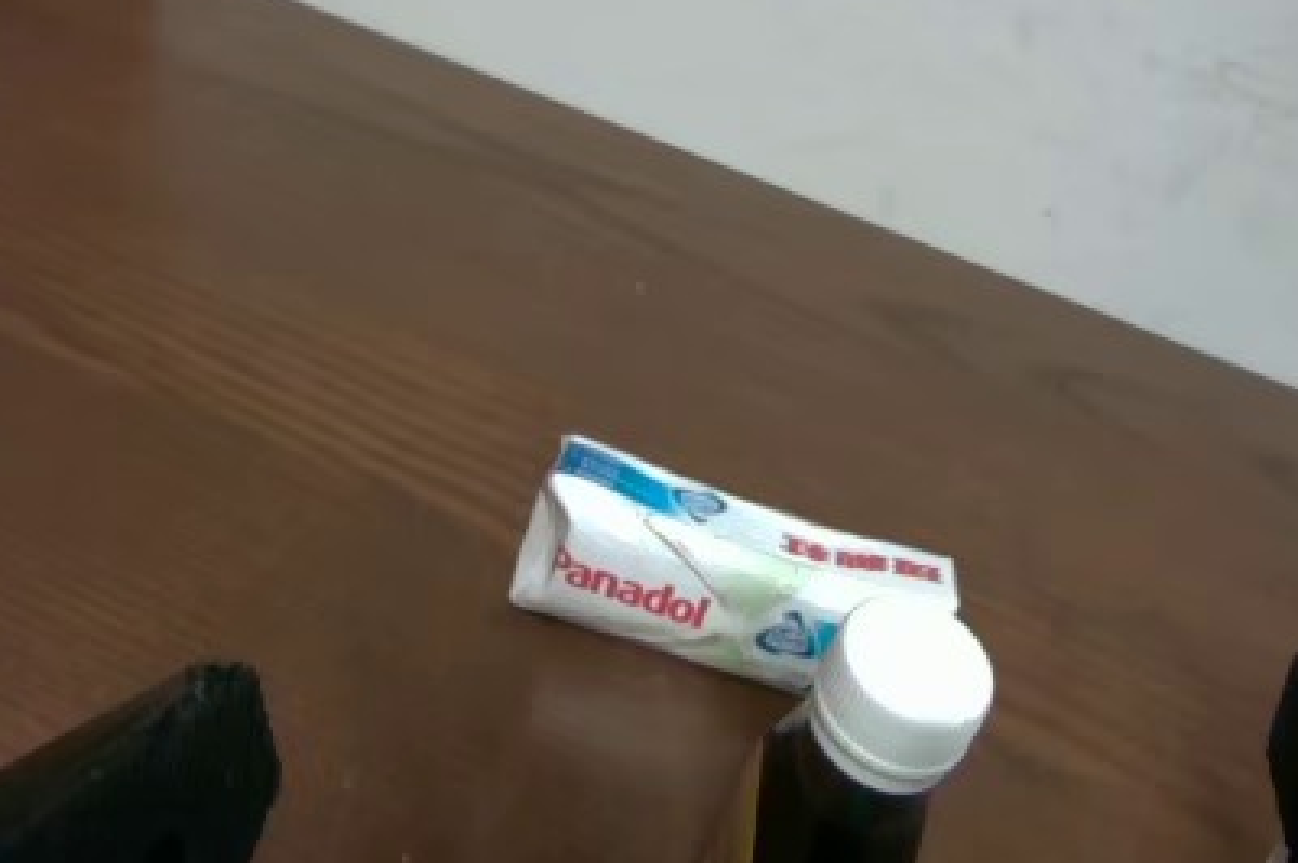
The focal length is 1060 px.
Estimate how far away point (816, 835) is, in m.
0.190
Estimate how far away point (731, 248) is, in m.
0.556
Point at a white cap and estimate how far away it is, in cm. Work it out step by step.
Position in the image: (903, 692)
Opposite edges: (858, 780), (943, 612)
Size in the image = √((943 - 858)² + (780 - 612)²) = 188 px
Real size ≈ 3.4 cm
Distance from the camera = focal length · real size / size in the image = 1060 · 3.4 / 188 = 19.2 cm
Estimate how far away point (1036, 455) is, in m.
0.471
